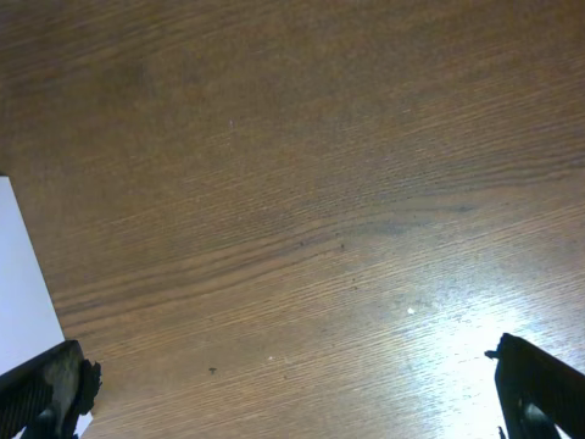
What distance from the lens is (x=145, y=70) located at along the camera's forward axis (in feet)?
0.871

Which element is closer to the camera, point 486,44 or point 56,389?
point 56,389

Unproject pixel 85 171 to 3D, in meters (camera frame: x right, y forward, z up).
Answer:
(-0.145, 0.270, 0.034)

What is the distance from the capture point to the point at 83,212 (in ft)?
0.896

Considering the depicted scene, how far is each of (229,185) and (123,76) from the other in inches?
4.10

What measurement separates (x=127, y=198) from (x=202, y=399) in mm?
160

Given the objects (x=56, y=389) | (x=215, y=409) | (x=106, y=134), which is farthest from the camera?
(x=215, y=409)

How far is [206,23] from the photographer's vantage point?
265 mm

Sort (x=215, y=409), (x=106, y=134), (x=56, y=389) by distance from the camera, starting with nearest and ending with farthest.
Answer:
(x=56, y=389)
(x=106, y=134)
(x=215, y=409)

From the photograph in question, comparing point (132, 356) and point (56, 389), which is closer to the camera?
point (56, 389)

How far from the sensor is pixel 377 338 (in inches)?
11.72

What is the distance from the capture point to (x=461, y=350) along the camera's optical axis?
30.3cm

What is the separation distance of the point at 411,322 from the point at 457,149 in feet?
0.427

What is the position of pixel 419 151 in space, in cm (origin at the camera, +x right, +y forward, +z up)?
(9.0, 28.4, 4.8)

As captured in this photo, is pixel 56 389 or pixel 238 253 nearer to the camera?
pixel 56 389

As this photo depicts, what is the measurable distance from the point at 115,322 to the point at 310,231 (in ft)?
0.516

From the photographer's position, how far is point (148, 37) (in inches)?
10.37

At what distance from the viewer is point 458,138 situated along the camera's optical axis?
0.284 m

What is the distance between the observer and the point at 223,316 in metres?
0.288

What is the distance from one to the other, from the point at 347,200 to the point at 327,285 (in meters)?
0.064

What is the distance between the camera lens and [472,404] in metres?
0.309

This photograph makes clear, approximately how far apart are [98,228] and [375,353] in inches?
8.77

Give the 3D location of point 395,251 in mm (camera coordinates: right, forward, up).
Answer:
(74, 291, -23)
